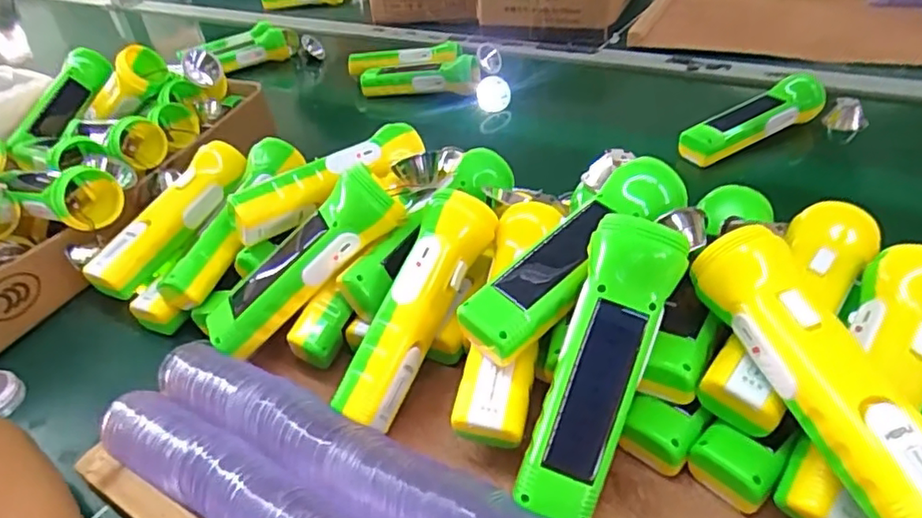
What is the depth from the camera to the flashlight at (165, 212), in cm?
53.5
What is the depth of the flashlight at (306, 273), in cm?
44.1
